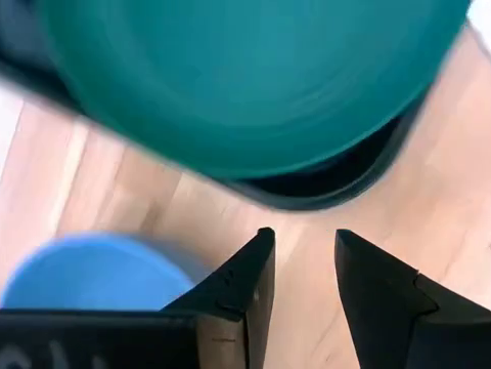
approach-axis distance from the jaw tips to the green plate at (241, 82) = 4.6 inches
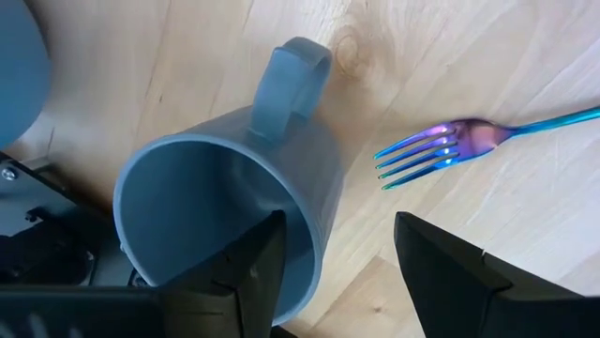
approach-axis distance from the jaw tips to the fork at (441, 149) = 2.3 inches
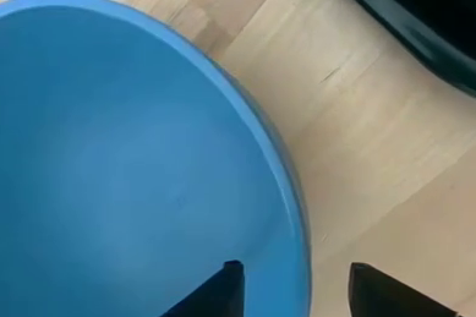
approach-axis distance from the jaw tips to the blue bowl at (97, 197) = 2.8 inches
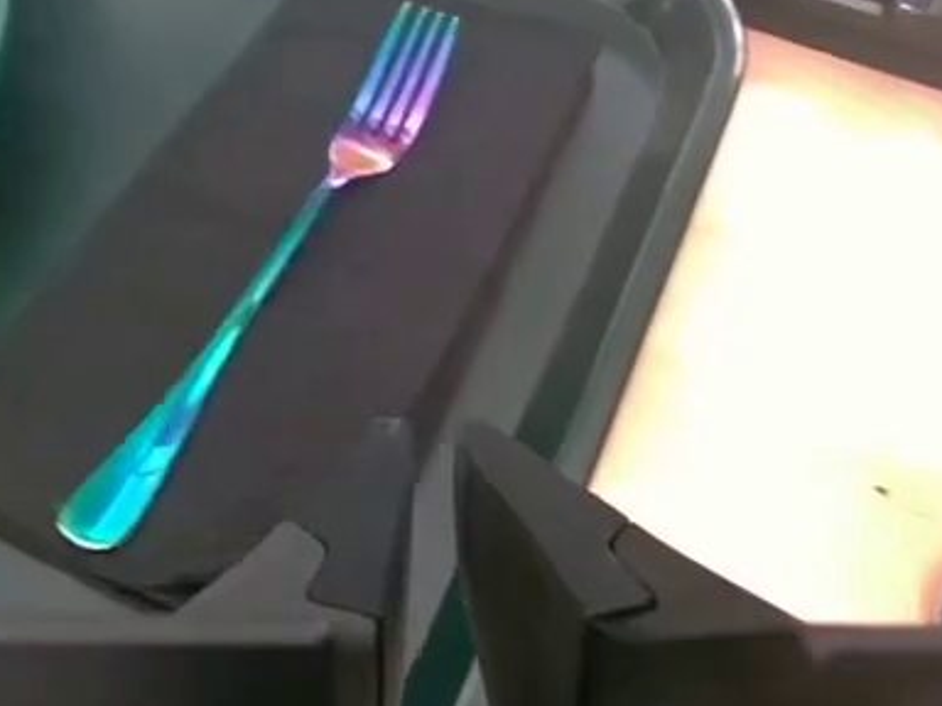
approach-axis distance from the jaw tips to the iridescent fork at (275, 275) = 5.7 inches
